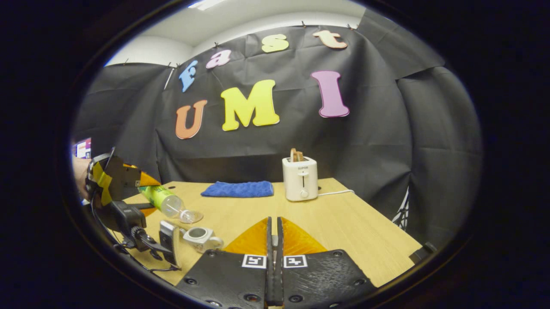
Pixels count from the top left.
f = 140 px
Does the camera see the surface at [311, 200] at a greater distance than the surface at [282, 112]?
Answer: no
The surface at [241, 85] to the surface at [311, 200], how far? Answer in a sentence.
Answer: The distance is about 840 mm.
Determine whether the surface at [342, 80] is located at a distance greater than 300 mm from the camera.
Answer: yes
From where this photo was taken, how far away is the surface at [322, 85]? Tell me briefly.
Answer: Roughly 588 mm.
